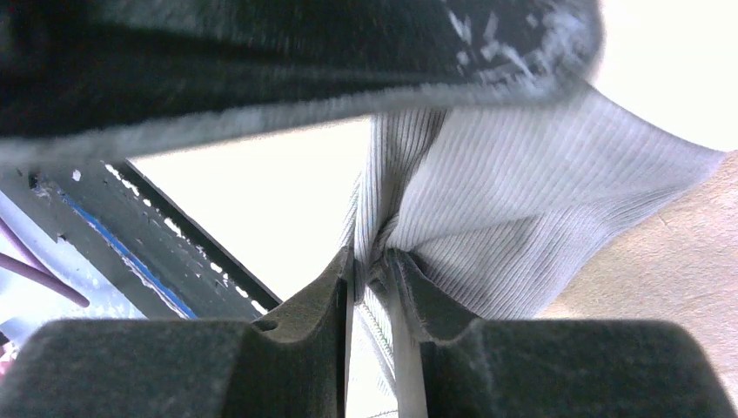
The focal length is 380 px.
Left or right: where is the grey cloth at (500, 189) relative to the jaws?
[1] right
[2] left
[1]
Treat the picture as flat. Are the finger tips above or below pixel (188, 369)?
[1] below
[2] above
[2]
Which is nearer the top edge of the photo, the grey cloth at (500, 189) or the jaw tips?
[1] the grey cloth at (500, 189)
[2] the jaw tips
[1]
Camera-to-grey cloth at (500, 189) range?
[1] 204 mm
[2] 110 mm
[2]
